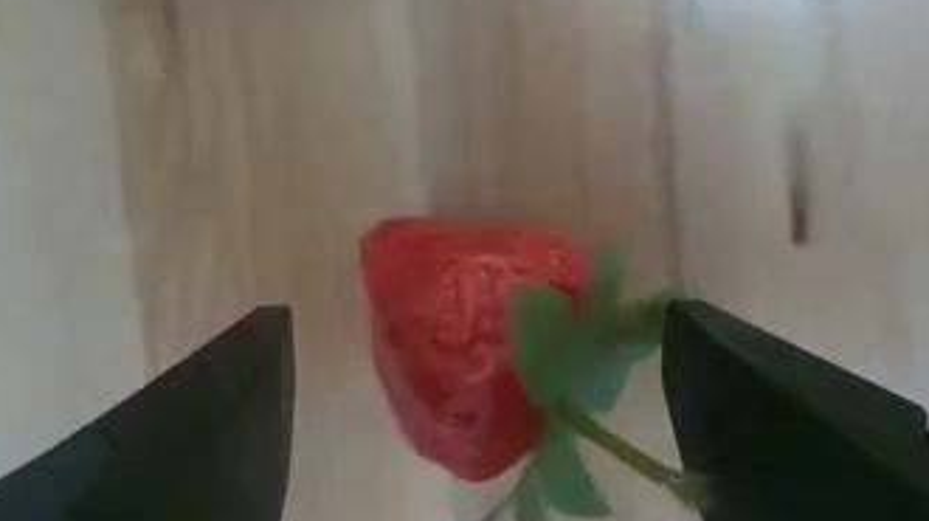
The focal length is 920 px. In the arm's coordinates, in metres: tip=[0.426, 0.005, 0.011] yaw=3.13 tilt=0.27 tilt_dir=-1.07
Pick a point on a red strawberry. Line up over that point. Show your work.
Red strawberry: at (474, 344)
Spot straight below the gripper: (486, 334)
Gap right in the picture ≈ -0.001 m
Gap up in the picture ≈ 0.001 m
Picture right, in the arm's axes = (cos(yaw), sin(yaw)) = (cos(3.13), sin(3.13)) = (-1.000, 0.012)
Picture up, in the arm's axes = (-sin(yaw), cos(yaw)) = (-0.012, -1.000)
Move = gap right × picture right + gap up × picture up = -0.001 × (-1.000, 0.012) + 0.001 × (-0.012, -1.000) = (0.001, -0.001) m
New position = tip + move = (0.426, 0.005) + (0.001, -0.001) = (0.427, 0.004) m
Length of the move = √(0.001² + (-0.001)²) = 0.001 m
Lined up to begin with (within 0.02 m)? 0.001 < 0.02, so yes
